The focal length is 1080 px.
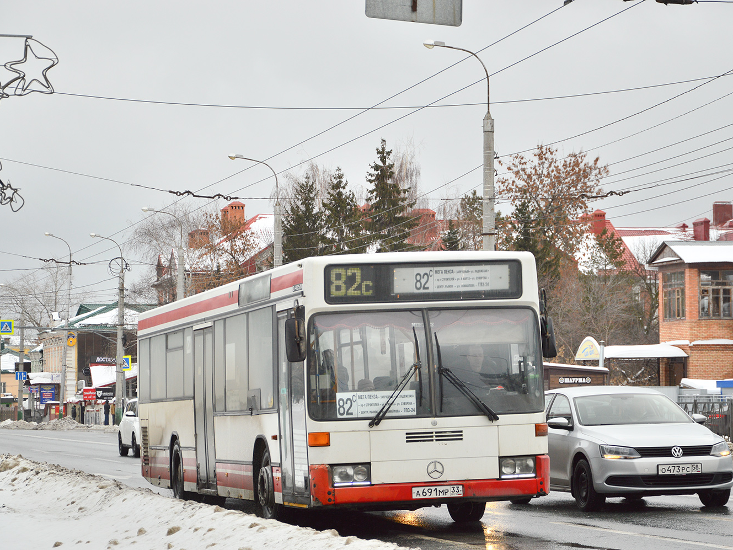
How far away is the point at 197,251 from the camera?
66.0 meters

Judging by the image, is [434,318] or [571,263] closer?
[434,318]

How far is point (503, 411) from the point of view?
34.1 ft

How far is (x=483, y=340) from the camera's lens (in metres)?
10.5

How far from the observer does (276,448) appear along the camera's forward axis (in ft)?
37.4

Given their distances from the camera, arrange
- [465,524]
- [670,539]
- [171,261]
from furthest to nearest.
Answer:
1. [171,261]
2. [465,524]
3. [670,539]

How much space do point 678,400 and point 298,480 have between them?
2441 centimetres

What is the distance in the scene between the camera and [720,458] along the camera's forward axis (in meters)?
12.4

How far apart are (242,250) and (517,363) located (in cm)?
5541

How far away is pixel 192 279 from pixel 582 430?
5354 cm

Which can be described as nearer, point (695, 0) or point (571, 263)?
point (695, 0)

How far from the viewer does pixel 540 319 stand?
35.5 feet

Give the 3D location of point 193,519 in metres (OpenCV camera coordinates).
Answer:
(-1.68, 2.38, 10.56)

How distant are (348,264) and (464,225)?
53299 mm

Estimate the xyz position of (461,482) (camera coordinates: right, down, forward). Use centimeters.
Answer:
(91, 198, 1030)

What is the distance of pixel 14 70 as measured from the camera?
9.53 metres

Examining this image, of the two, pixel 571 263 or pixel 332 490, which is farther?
pixel 571 263

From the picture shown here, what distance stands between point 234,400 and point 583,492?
4.37 meters

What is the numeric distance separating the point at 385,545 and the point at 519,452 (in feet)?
8.56

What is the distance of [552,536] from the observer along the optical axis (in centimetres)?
1061

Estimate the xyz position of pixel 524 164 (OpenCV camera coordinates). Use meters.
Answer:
(7.61, -5.30, 51.94)

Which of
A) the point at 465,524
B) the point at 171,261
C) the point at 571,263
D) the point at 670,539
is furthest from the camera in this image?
the point at 171,261

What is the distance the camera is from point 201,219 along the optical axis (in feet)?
226
